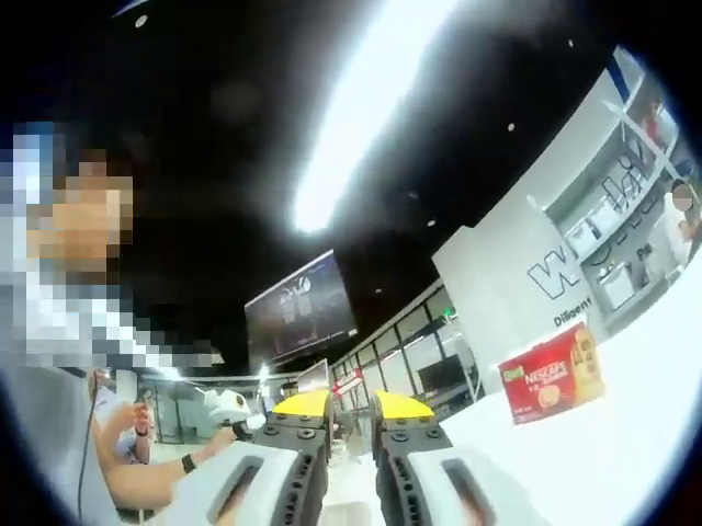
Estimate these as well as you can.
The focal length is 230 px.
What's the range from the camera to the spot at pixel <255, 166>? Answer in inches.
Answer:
63.6 inches
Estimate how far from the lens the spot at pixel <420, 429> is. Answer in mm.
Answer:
71 millimetres
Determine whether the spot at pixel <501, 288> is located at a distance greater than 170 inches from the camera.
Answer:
No
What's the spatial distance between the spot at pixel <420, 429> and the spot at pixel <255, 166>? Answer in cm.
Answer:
203.2 centimetres
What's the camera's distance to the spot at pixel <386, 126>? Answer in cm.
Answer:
157.4 centimetres
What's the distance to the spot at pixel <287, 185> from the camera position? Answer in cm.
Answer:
186.2 centimetres
